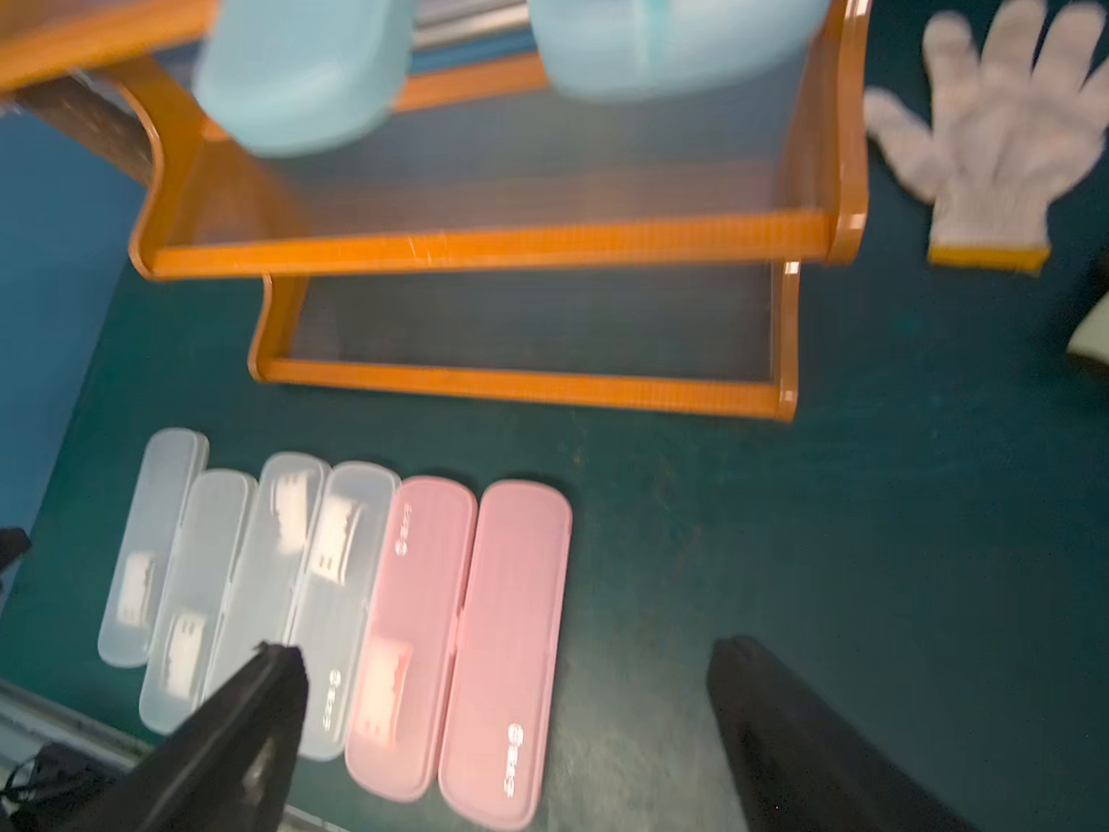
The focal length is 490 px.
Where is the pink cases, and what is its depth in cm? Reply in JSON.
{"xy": [508, 651], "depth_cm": 36.9}
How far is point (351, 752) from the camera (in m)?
0.384
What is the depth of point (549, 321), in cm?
43.3
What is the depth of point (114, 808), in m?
0.061
